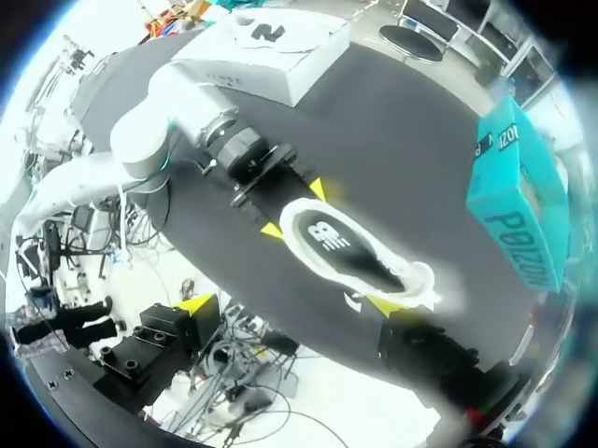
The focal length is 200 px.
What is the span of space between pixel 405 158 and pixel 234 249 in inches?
14.13

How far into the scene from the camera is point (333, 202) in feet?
1.067

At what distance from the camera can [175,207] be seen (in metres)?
0.368

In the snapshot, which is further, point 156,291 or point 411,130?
point 156,291

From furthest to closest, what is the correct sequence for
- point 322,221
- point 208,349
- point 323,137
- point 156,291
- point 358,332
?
point 156,291
point 208,349
point 323,137
point 358,332
point 322,221

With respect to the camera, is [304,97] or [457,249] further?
[304,97]

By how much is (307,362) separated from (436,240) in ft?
3.454

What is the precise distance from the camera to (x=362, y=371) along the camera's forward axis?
0.293 meters

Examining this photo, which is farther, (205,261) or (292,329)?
(205,261)

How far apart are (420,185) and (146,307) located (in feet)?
6.241

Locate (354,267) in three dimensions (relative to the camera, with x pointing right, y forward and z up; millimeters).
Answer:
(90, 274, -60)

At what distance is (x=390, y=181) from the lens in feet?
1.033

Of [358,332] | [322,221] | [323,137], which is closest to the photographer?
[322,221]

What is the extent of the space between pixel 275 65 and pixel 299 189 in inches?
9.01

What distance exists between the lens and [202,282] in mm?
1119

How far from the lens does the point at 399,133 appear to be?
31.8 centimetres

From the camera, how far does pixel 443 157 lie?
30.2cm

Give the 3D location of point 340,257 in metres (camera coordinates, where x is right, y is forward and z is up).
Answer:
(0.069, 0.278, -0.045)

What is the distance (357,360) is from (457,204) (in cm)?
36.3

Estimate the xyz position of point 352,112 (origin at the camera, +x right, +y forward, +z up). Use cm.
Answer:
(11.9, 33.3, 22.6)

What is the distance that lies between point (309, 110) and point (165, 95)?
10.71 inches

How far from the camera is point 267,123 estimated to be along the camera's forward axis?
1.158 ft

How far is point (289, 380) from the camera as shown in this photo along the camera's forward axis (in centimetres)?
82.0
